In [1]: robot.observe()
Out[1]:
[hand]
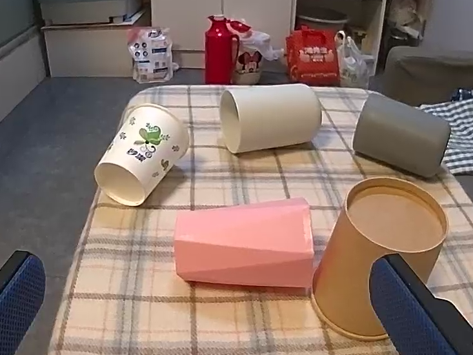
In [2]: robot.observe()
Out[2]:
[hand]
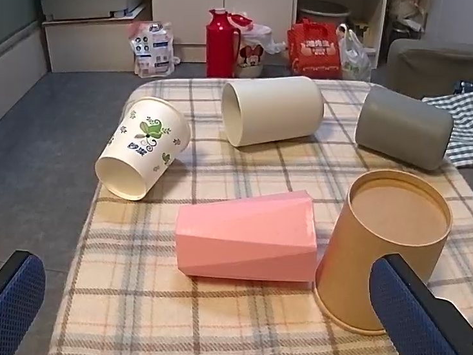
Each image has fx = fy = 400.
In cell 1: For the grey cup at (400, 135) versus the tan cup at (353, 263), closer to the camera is the tan cup.
